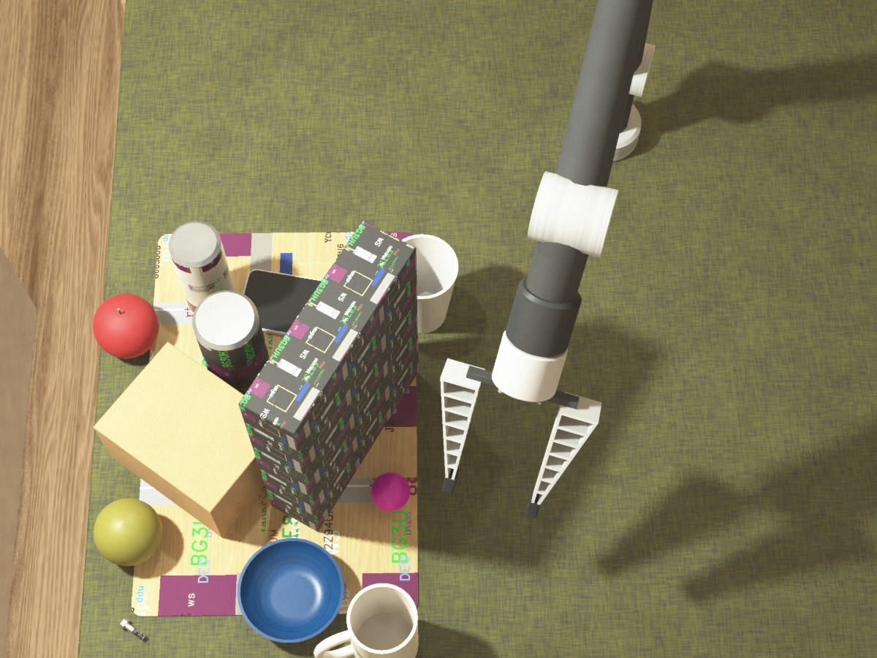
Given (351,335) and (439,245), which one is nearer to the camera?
(351,335)

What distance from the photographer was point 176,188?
165.8cm

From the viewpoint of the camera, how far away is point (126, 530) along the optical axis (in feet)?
4.676

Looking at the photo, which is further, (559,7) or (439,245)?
(559,7)

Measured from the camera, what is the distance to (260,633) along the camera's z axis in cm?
142.1

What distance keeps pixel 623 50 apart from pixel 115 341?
629mm

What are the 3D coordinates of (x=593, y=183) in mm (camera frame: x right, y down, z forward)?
(123, -116, 1168)

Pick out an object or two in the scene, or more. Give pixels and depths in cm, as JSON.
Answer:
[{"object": "can", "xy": [231, 338], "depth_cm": 144.8}]

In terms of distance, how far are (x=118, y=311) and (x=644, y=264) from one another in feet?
1.874

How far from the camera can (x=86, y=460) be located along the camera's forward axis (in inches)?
98.81

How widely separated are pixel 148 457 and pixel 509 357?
0.412 m

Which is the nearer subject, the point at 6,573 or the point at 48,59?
the point at 6,573

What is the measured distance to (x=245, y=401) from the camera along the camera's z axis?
1.243 meters

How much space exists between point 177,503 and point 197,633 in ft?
0.437

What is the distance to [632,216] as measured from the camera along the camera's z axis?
5.404 ft

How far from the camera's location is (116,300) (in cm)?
153.3

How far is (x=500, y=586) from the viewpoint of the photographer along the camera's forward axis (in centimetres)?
147.3

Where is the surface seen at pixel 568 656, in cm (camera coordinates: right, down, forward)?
(12.8, 32.2, 144.5)
